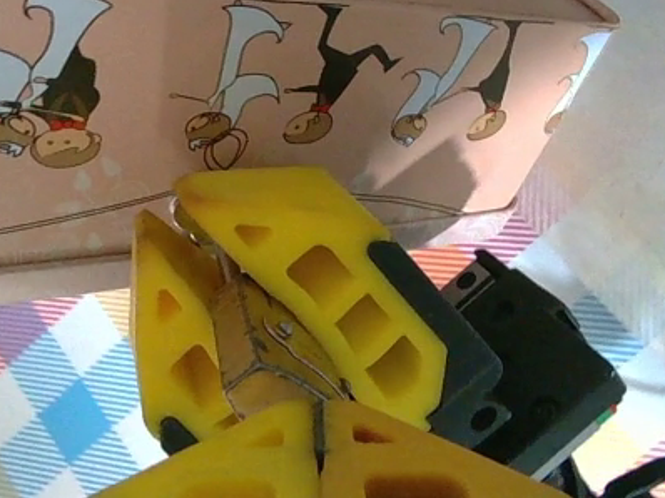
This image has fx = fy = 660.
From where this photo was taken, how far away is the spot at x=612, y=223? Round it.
45 cm
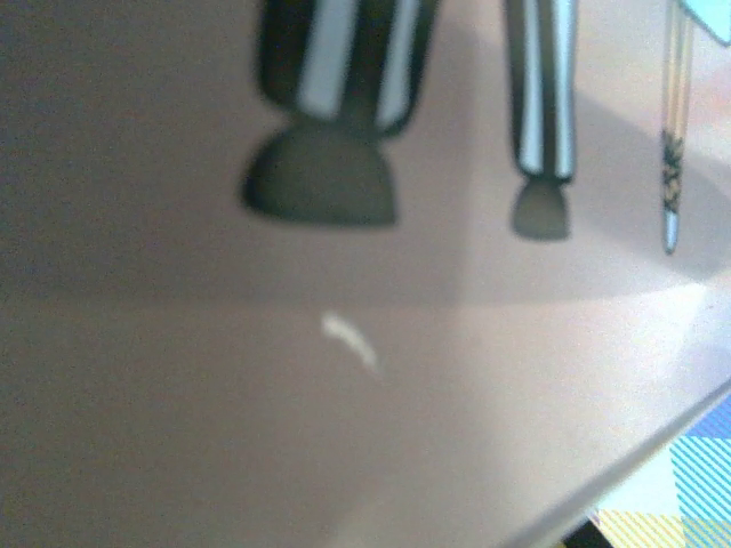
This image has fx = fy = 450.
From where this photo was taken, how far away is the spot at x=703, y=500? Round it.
51 cm
